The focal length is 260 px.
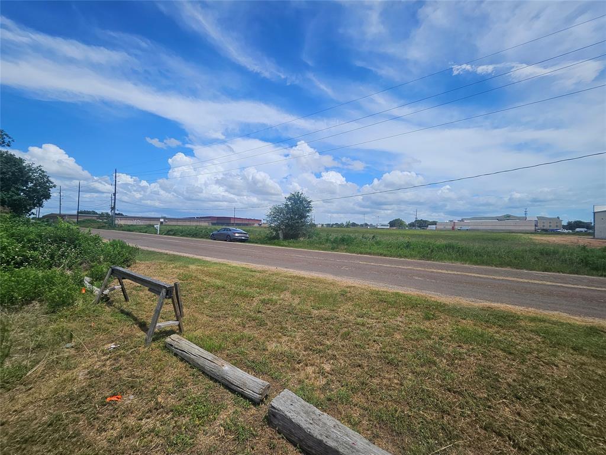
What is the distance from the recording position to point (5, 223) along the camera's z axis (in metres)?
7.68

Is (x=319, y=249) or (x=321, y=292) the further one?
(x=319, y=249)

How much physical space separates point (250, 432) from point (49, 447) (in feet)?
5.35

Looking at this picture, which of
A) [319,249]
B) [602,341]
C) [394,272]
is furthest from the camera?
[319,249]

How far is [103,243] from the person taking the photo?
1004 centimetres

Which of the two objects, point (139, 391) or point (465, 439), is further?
point (139, 391)

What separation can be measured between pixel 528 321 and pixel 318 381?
4.45 metres

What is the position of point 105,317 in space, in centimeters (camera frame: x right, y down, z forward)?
(-374, 170, 490)

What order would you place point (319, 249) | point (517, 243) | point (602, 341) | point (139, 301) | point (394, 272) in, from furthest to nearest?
point (517, 243) > point (319, 249) > point (394, 272) > point (139, 301) > point (602, 341)

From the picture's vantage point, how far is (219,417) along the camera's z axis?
256 cm

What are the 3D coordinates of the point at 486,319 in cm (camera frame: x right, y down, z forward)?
(352, 176, 497)

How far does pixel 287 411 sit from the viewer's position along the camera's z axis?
7.89ft

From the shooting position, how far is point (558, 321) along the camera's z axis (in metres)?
4.97

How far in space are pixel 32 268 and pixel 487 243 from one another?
31.5 meters

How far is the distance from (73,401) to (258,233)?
30718 millimetres

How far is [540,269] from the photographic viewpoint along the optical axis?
41.7ft

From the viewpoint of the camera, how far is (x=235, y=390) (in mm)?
2906

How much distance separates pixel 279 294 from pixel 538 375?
15.6 feet

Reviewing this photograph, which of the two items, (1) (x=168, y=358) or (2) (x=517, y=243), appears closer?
(1) (x=168, y=358)

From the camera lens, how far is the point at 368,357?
3639mm

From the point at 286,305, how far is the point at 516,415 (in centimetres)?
393

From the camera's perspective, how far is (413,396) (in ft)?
9.43

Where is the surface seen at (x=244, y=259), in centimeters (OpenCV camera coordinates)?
(-301, 164, 1334)
